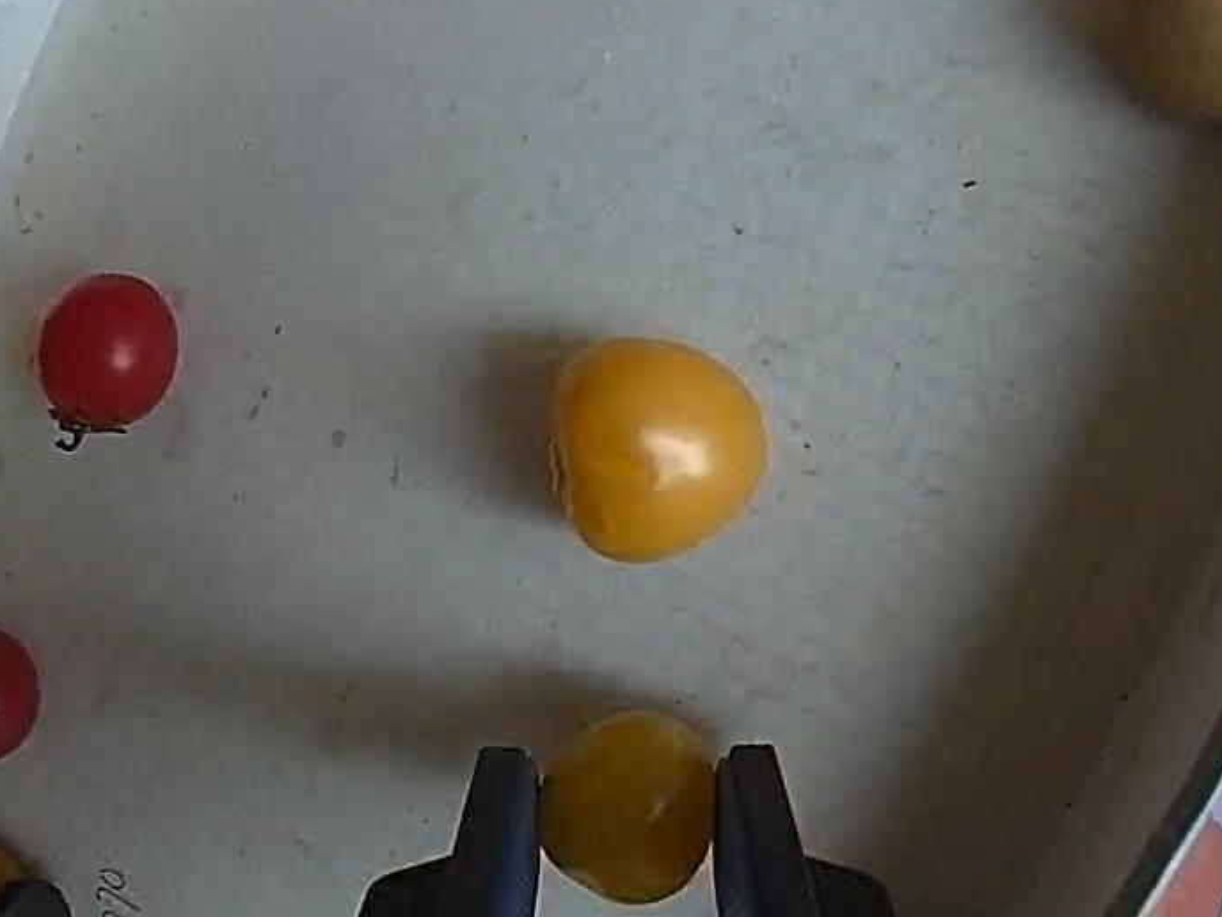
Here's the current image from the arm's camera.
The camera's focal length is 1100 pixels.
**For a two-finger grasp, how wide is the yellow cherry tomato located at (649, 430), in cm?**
2.3

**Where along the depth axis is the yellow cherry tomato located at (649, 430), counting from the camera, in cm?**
11.0

